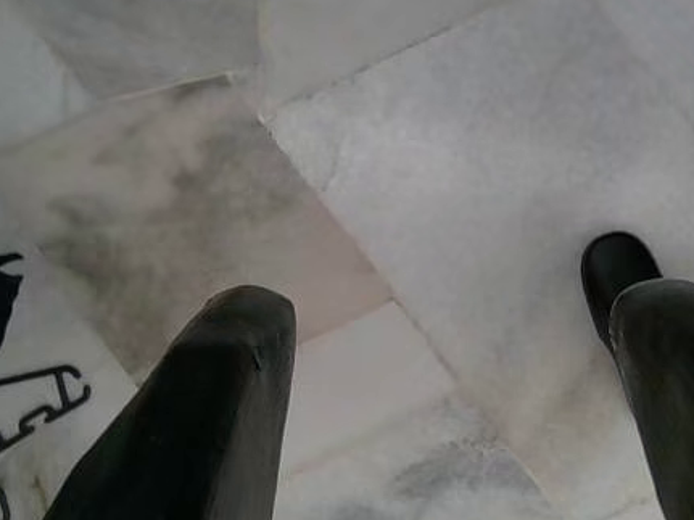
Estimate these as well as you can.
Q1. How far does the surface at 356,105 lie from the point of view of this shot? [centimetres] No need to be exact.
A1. ~65 cm

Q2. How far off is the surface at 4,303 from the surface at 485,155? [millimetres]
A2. ~567 mm

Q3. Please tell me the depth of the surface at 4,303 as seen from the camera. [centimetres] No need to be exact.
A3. ~78 cm

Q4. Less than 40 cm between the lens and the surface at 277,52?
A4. Nope

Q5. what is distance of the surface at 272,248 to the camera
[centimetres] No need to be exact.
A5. ~68 cm

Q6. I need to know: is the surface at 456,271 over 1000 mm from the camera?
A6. Nope

